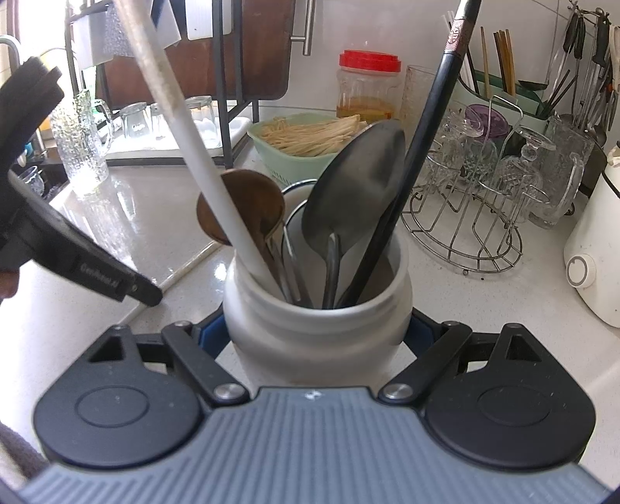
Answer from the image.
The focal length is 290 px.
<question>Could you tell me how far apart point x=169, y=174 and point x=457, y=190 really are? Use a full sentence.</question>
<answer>The segment joining point x=169, y=174 and point x=457, y=190 has a length of 439 mm.</answer>
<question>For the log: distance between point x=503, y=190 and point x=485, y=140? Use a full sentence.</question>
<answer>The distance from point x=503, y=190 to point x=485, y=140 is 80 mm.</answer>
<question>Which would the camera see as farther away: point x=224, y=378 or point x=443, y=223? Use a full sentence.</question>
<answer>Of point x=224, y=378 and point x=443, y=223, the one with the larger depth is point x=443, y=223.</answer>
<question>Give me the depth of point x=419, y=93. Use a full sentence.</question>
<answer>From the lens, point x=419, y=93 is about 380 mm away.</answer>
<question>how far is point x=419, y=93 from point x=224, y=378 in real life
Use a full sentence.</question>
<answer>Point x=224, y=378 and point x=419, y=93 sit about 453 mm from each other.</answer>
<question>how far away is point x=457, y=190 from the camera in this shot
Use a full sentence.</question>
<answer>Relative to the camera, point x=457, y=190 sits at a depth of 378 mm.</answer>
